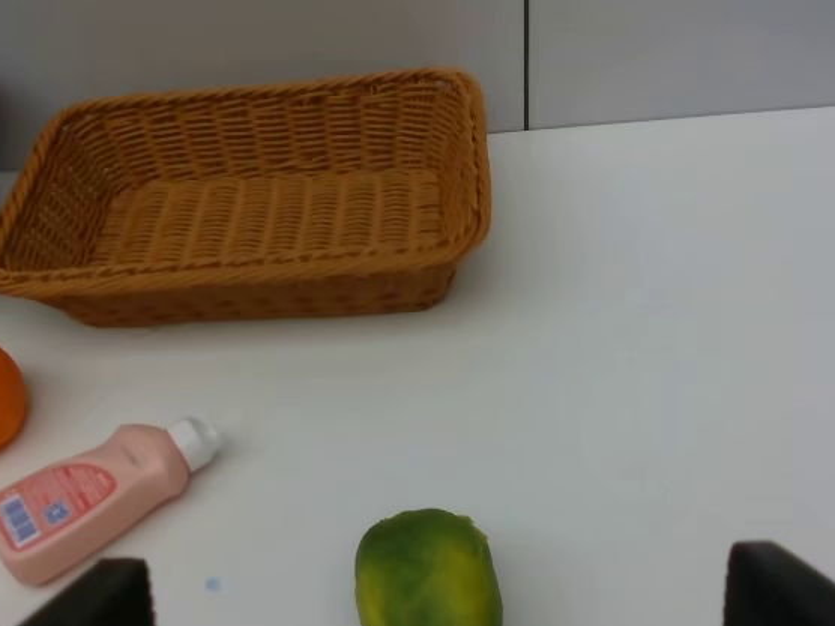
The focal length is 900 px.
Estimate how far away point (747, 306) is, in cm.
53.2
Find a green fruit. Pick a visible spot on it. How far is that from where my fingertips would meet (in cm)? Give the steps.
Where the fingertips would meet: pixel (442, 598), depth ≈ 12.0 cm
Green fruit: pixel (427, 605), depth ≈ 35.6 cm
Ahead = object depth - fingertip depth = 35.6 - 12.0 = 23.6 cm
Right of the fingertips ≈ 0.3 cm
Down from the fingertips ≈ 6.3 cm
Distance = √(ahead² + right² + down²) = √(23.6² + 0.3² + 6.3²) = 24.4 cm
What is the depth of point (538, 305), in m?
0.55
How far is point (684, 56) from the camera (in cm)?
64.7
